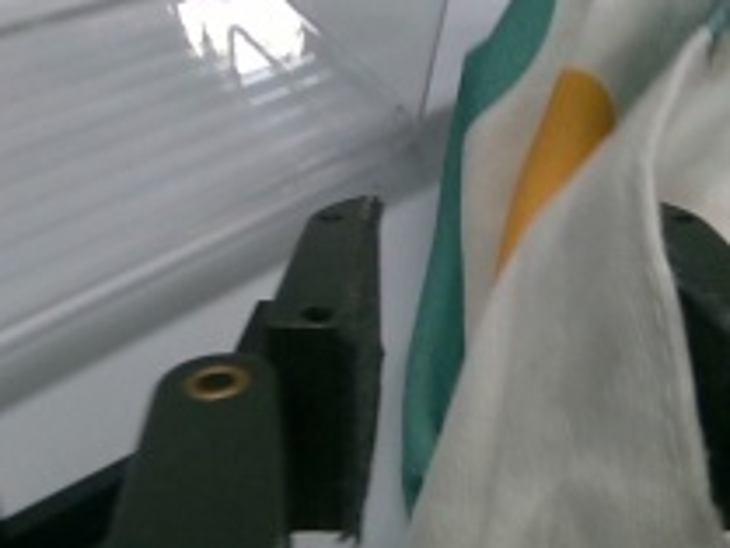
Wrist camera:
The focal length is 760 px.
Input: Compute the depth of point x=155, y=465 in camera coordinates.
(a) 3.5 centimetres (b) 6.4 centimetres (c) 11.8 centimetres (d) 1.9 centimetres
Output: (b)
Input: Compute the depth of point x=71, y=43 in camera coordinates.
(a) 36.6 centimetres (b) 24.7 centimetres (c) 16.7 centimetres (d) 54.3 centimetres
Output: (b)
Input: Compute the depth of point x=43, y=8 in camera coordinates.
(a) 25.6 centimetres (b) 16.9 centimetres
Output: (a)
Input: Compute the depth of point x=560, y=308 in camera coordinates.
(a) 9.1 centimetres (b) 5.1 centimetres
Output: (a)
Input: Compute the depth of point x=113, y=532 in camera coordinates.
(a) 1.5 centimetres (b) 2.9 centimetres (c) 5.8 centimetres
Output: (c)
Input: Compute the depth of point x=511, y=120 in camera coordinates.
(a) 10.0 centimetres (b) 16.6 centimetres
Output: (b)
